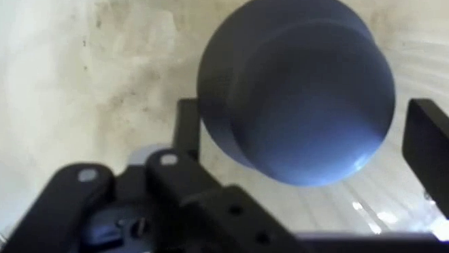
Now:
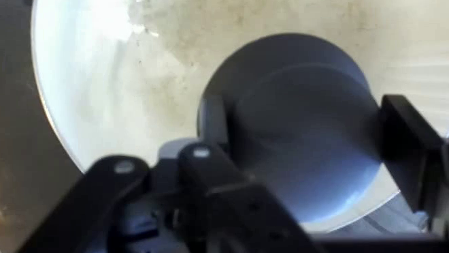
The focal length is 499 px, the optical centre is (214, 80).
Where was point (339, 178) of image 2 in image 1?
moved
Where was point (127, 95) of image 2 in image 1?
[68, 107]
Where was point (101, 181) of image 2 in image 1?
on the gripper
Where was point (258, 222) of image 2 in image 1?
on the gripper
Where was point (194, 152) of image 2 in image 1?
on the gripper
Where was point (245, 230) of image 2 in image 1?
on the gripper
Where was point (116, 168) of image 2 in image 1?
on the gripper
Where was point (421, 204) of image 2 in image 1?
on the gripper
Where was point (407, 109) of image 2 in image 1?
on the gripper
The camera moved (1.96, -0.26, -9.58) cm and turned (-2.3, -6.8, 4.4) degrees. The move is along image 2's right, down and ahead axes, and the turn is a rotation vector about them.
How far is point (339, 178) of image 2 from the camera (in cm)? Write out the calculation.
Match in image 1: it moved, so can't triangulate
Estimated depth ≈ 15.9 cm
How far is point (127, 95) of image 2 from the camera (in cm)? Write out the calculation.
Match in image 1: (68, 107)
Lens distortion: small
Corrected for the turn = (68, 107) rotated by (2.3, 6.8, -4.4) degrees = (132, 95)
Shift in x = 132 - 127 = 5 px, too small to triangulate
Estimated depth ≈ 36.9 cm
